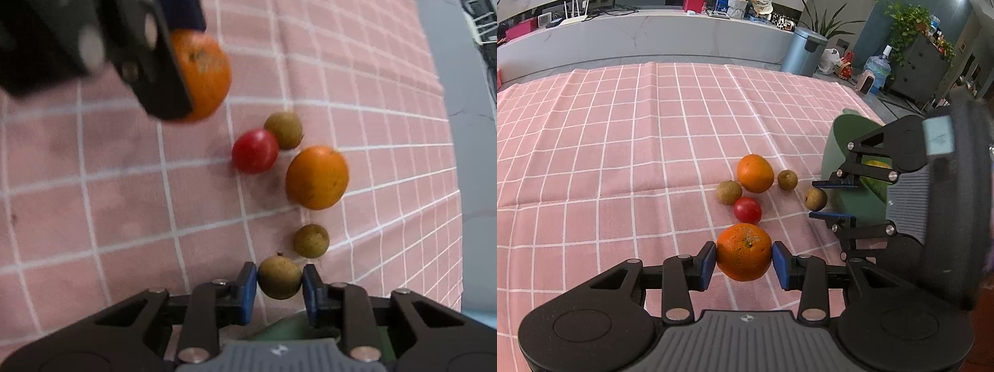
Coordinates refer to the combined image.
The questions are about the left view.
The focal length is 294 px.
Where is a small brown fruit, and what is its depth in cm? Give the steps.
Position in the image: (279, 276)
Edges: (270, 256), (290, 298)
Size in pixels = sqrt((290 - 270)^2 + (298 - 256)^2) = 47 px
True size: about 2.3 cm
Depth = focal length * true size / size in pixels = 294 * 2.3 / 47 = 14.4 cm
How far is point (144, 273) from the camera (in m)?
0.144
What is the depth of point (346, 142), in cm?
24.4
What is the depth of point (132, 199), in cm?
14.2
